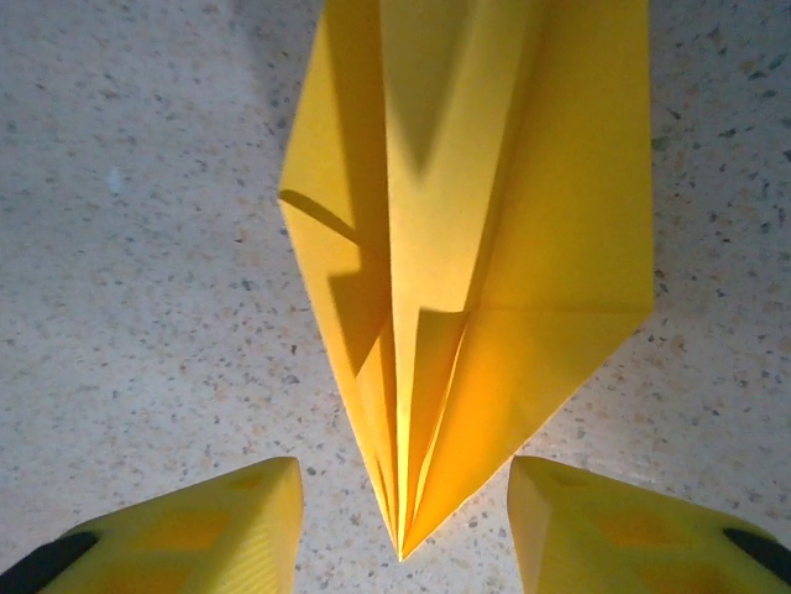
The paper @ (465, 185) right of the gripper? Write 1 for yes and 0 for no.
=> 1
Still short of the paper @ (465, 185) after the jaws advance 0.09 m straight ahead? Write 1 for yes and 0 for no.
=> 0
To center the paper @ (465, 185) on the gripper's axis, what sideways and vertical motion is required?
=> right 0.014 m, up 0.047 m
